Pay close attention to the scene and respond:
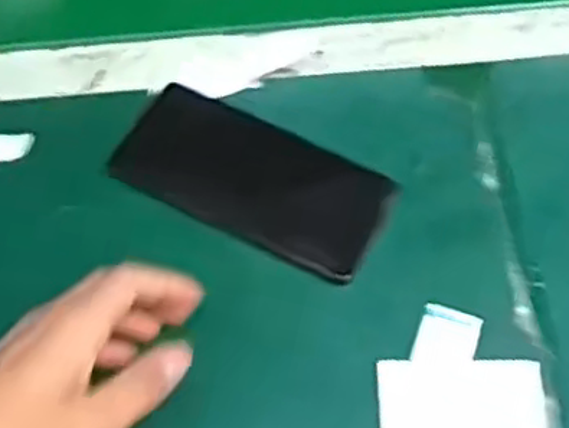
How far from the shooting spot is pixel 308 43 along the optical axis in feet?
1.88

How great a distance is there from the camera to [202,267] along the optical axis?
512mm

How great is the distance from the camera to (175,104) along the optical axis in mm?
562

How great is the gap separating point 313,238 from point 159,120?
0.404 feet

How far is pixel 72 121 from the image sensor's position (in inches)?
21.80

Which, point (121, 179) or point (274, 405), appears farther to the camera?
point (121, 179)

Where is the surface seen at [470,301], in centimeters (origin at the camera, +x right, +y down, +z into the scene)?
(10.3, 4.9, 50.7)

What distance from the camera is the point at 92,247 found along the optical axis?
0.53 m

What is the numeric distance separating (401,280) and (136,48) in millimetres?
240

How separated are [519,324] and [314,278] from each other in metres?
0.11

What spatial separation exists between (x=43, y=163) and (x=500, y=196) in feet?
0.90

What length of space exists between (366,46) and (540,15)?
12.6 centimetres

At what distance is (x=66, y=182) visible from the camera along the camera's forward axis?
54.0cm

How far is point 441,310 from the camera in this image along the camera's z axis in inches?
19.89

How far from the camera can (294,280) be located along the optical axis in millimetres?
512

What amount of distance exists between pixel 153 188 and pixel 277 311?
0.11 meters

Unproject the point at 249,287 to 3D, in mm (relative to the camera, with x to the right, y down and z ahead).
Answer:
(-20, 41, 508)

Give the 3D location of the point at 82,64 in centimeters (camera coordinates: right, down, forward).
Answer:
(-13.2, -9.8, 58.2)

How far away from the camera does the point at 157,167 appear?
54.8 centimetres

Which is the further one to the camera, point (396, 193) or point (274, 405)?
point (396, 193)
